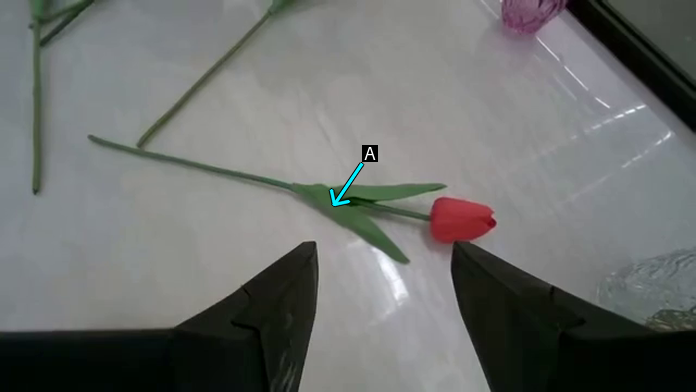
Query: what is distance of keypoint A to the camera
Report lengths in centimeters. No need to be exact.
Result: Keypoint A appears at a camera distance of 27 cm.
